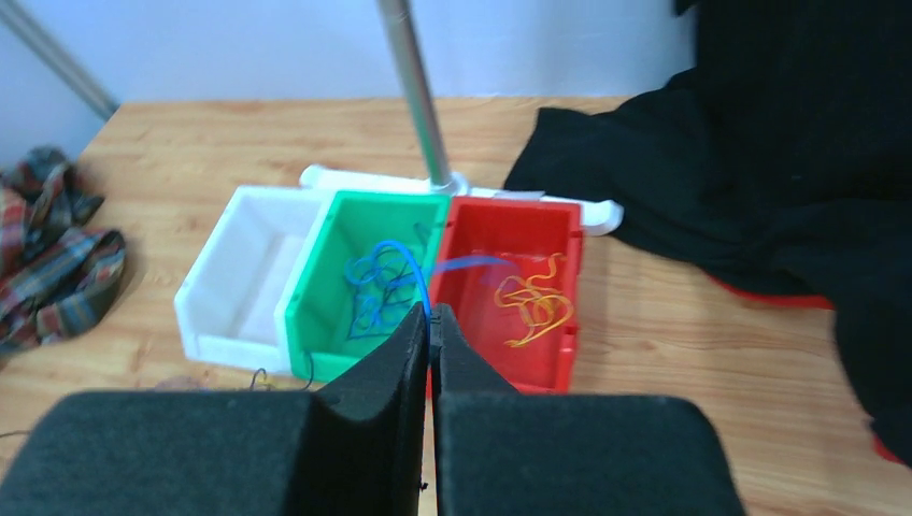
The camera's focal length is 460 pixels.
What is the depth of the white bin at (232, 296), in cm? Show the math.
True span ≈ 18.5 cm
Edge pixels: (225, 365), (268, 187)
Span in pixels = √((268 - 225)² + (365 - 187)²) = 183 px
Depth = focal length · true span / span in pixels = 460 · 18.5 / 183 = 46.5 cm
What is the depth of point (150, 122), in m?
0.742
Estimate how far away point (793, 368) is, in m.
0.377
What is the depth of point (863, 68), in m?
0.261
